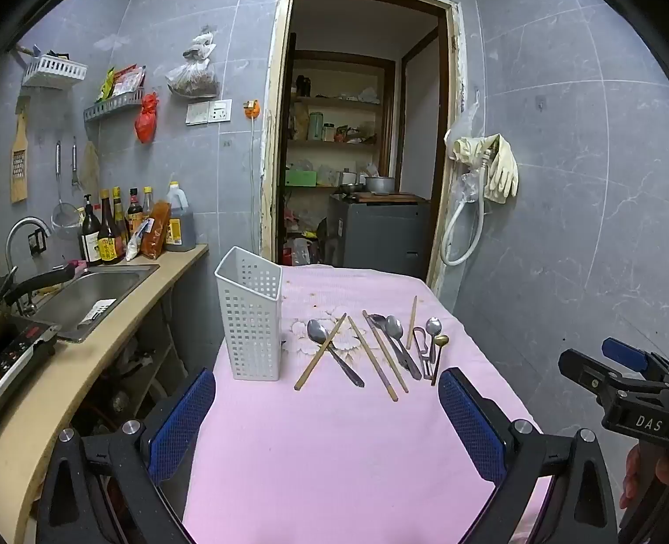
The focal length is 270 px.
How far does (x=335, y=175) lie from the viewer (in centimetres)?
213.4

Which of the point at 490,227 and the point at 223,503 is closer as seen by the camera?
the point at 223,503

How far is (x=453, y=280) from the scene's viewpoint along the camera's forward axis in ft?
3.654

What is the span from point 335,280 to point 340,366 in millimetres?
307

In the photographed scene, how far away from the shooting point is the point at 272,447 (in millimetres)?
258

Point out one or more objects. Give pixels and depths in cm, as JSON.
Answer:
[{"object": "fork", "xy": [377, 320], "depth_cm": 52.9}, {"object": "wooden chopstick", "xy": [320, 353], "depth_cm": 43.2}, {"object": "white perforated holder", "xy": [250, 320], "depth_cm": 32.3}, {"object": "small gold spoon", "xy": [440, 341], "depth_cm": 48.3}, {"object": "pink cloth", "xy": [331, 447], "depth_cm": 26.7}]

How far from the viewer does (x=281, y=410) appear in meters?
0.315

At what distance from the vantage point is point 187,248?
85.9 cm

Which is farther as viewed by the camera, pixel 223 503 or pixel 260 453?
pixel 260 453

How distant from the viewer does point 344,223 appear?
139.2 centimetres

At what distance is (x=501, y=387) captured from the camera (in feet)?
1.191

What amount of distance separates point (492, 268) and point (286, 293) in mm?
771

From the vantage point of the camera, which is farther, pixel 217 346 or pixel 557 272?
pixel 217 346

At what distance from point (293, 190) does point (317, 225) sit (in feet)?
1.212

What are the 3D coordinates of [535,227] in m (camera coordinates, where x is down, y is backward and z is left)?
(-0.154, -0.670, -0.634)

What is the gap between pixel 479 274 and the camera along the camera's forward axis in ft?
3.214

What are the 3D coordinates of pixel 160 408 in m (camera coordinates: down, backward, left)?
(0.043, -0.065, 0.056)

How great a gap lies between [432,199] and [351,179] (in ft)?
3.691
